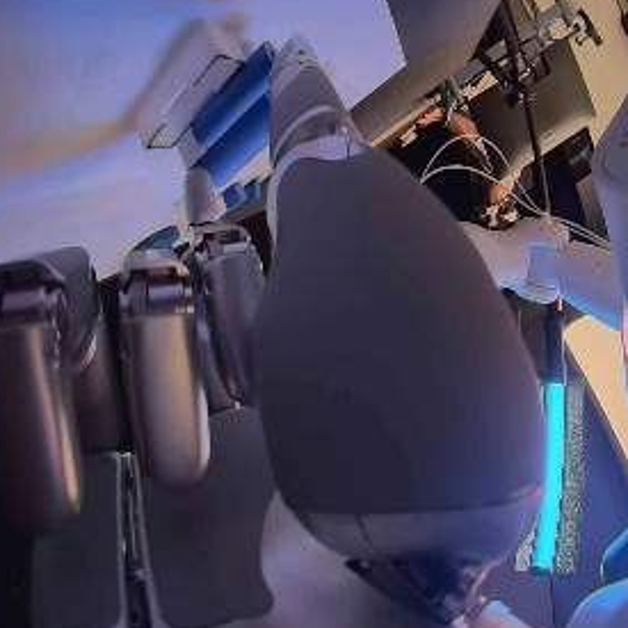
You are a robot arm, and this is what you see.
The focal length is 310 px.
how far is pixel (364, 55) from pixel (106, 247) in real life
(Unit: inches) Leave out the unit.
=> 10.4
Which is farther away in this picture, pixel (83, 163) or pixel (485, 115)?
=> pixel (485, 115)
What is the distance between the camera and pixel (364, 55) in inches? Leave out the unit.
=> 7.8
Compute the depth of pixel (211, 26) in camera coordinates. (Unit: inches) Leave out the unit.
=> 3.4
